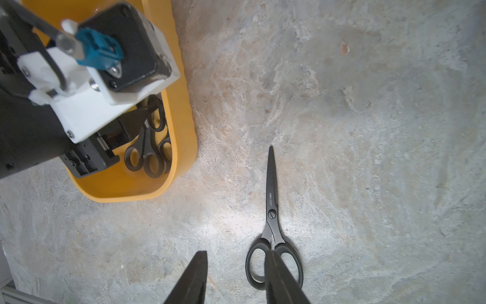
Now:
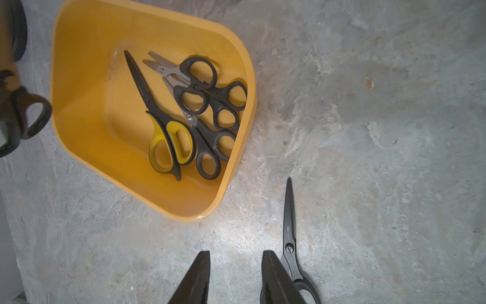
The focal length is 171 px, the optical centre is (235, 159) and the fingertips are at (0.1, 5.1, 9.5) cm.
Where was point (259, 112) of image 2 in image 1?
[242, 81]
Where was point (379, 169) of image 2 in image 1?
[354, 132]
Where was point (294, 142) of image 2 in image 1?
[275, 110]
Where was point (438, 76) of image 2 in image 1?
[407, 38]
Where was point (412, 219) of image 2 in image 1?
[383, 178]
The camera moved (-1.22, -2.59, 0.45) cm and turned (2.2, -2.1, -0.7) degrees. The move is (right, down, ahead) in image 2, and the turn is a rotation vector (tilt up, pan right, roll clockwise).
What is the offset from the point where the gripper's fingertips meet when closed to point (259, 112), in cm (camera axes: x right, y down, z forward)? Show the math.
Match in image 1: (242, 81)
Lens distortion: small, but non-square pixels can throw off triangulation
Depth by eye ≈ 19.5 cm
Right of the camera ≈ 2.7 cm
Down from the camera ≈ -5.0 cm
From the fingertips = (right, down, depth) - fingertips = (2.7, -5.0, 19.5) - (0.1, 5.1, 9.5) = (2.6, -10.1, 10.0) cm
Would the fingertips close on that exact spot? no
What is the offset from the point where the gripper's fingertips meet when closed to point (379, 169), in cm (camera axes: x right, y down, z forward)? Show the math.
Match in image 1: (354, 132)
Lens distortion: small, but non-square pixels can throw off triangulation
Depth by eye ≈ 16.5 cm
Right of the camera ≈ 13.9 cm
Down from the camera ≈ 0.8 cm
From the fingertips = (right, down, depth) - fingertips = (13.9, 0.8, 16.5) - (0.1, 5.1, 9.5) = (13.8, -4.3, 7.0) cm
Would the fingertips close on that exact spot? no
